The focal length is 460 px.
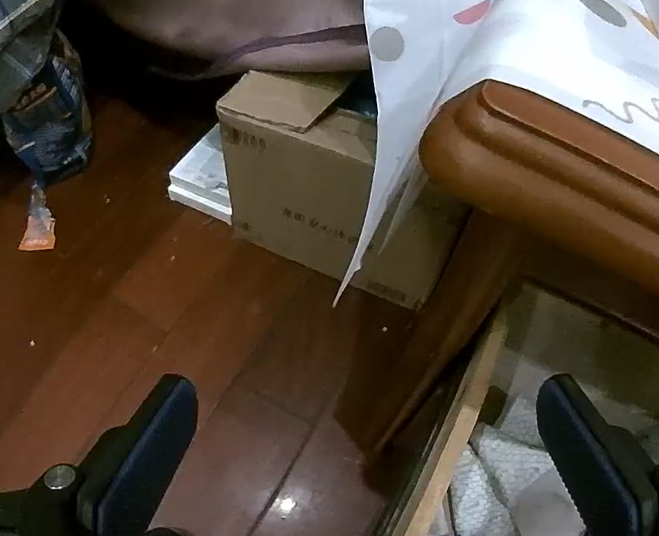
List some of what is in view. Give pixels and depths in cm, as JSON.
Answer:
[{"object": "wood floor", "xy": [84, 313], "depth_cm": 60.6}, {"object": "open drawer", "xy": [429, 500], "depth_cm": 20.2}]

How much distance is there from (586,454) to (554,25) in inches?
6.35

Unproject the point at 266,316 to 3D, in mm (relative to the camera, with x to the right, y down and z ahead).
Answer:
(-86, 66, 624)

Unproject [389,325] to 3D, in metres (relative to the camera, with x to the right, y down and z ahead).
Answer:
(0.082, 0.079, 0.630)

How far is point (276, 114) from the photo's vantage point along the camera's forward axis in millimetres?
491

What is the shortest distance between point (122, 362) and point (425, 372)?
43.6 cm

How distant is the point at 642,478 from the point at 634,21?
235 millimetres

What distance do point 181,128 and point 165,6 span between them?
273 millimetres

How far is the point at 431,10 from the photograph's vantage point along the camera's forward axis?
0.361 metres

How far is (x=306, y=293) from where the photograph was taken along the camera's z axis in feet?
2.129

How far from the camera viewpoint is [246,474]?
51.0 cm

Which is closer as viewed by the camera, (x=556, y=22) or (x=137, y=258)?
(x=556, y=22)

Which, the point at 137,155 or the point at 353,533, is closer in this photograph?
the point at 353,533

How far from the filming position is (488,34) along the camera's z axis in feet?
0.509

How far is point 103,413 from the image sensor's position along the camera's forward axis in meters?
0.530

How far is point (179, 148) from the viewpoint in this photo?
797mm

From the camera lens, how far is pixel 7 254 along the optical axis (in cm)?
64.7

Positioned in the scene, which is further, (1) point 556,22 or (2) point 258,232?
(2) point 258,232
